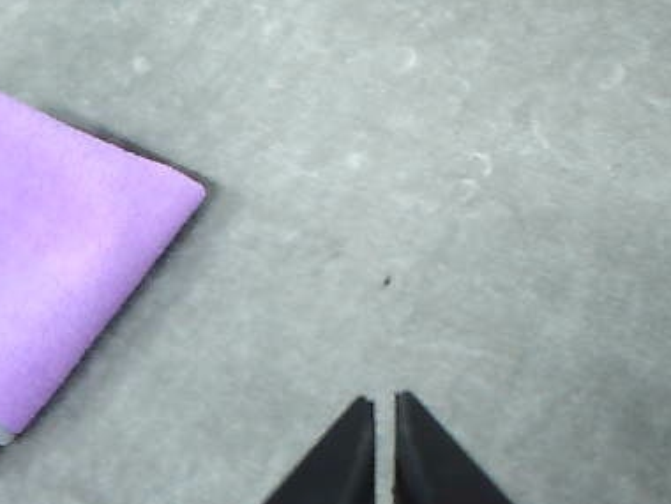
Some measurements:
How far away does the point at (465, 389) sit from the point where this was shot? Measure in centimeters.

~26 cm

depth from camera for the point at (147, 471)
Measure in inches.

~11 in

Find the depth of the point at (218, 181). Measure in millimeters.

~333 mm

